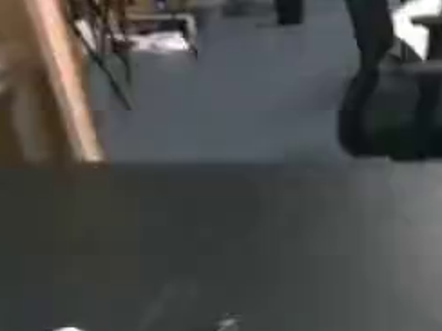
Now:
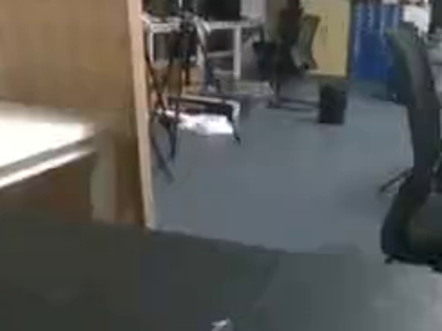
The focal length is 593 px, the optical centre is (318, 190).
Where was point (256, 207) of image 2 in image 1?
[220, 121]
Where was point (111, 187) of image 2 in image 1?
[38, 122]
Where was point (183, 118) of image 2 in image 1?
[135, 40]
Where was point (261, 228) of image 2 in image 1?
[227, 143]
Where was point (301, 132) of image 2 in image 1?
[261, 37]
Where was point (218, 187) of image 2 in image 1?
[179, 107]
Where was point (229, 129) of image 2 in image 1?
[185, 44]
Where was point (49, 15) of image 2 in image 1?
out of view
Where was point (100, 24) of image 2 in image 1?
out of view
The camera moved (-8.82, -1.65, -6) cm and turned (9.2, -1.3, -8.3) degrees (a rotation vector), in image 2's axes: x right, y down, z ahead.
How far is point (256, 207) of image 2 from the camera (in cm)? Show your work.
In image 1: (220, 121)
Lens distortion: small
Without the rotation = (220, 121) rotated by (-9.2, 1.3, 8.3) degrees = (238, 204)
Shift in x = 238 − 256 = -18 px
Pixels from centre = 238 − 318 = -80 px
Depth = (focal length × move right − pixels from centre × move ahead) ÷ shift = (593 × (-8.82) − (-80) × (-6)) ÷ (-18) = (-5230.26 − 480) ÷ (-18) = -5710.26 ÷ (-18) = 317.2 cm
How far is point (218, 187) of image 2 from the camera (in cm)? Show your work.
In image 1: (179, 107)
Lens distortion: small
Without the rotation = (179, 107) rotated by (-9.2, 1.3, 8.3) degrees = (201, 185)
Shift in x = 201 − 218 = -17 px
Pixels from centre = 201 − 318 = -117 px
Depth = (focal length × move right − pixels from centre × move ahead) ÷ shift = (593 × (-8.82) − (-117) × (-6)) ÷ (-17) = (-5230.26 − 702) ÷ (-17) = -5932.26 ÷ (-17) = 349.0 cm
